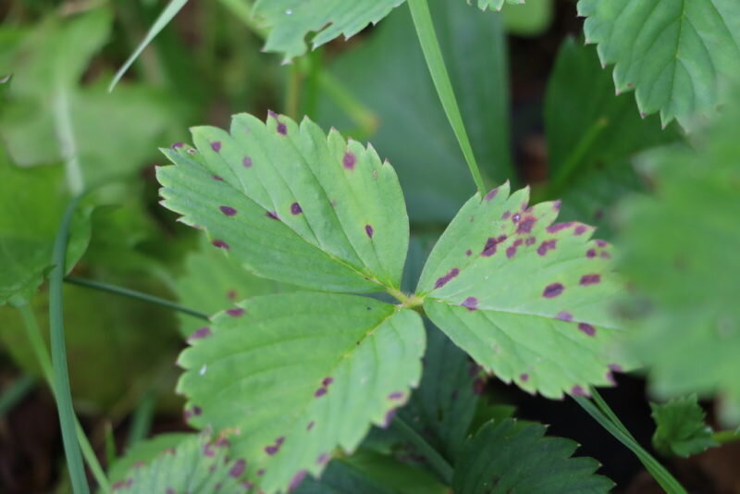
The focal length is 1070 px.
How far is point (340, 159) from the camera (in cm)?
18.3
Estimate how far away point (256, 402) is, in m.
0.164
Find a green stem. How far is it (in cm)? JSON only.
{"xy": [134, 295], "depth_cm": 19.5}
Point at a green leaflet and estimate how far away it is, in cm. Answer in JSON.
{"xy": [292, 203], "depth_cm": 18.2}
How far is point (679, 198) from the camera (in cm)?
13.1
